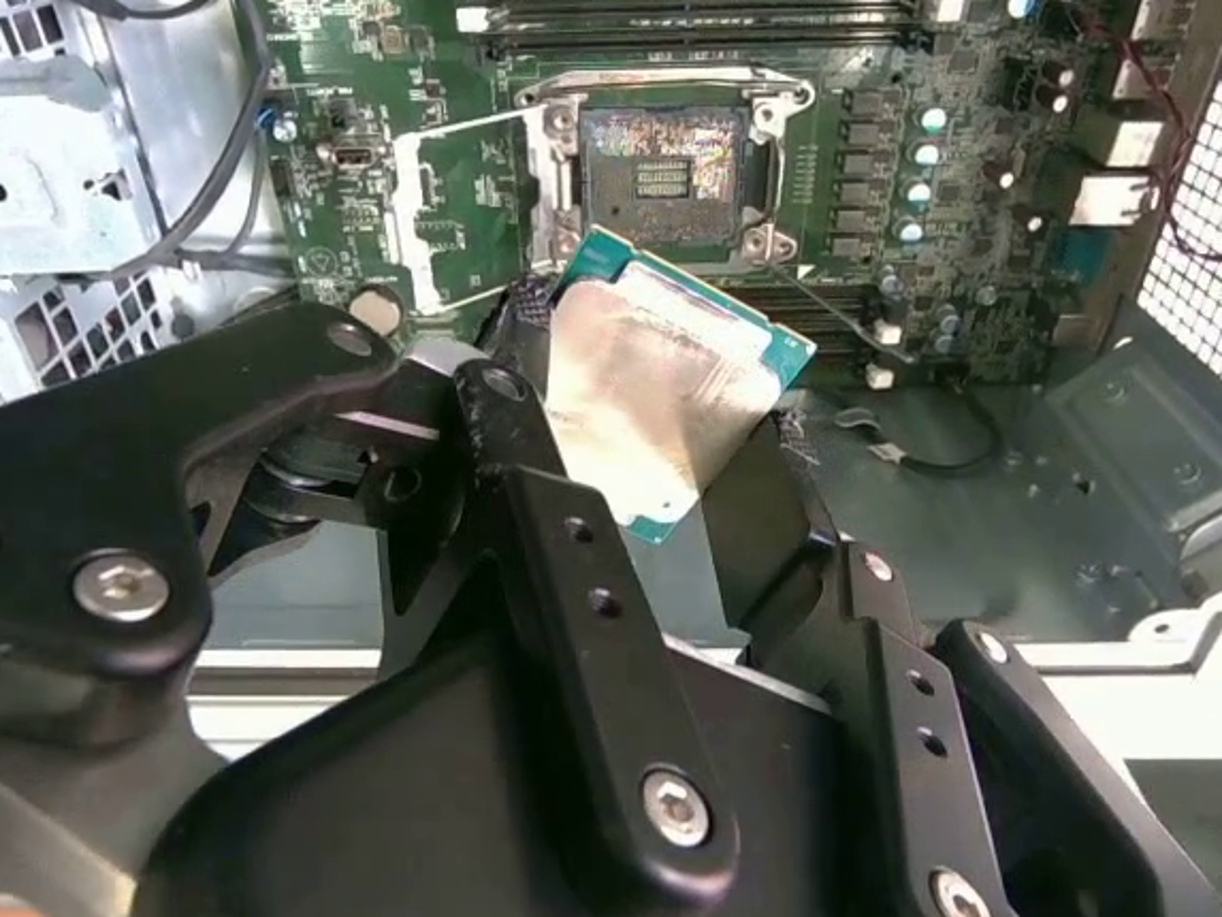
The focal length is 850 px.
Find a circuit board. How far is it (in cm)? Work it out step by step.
Pixel: (903, 131)
Opposite edges: (274, 161), (1152, 161)
Span in pixels = 1152 - 274 = 878 px
True span ~ 29.9 cm
Depth = focal length * true span / span in pixels = 850 * 29.9 / 878 = 28.9 cm
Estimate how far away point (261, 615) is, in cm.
25.9
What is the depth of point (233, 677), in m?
0.243
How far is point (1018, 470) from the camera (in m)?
0.309
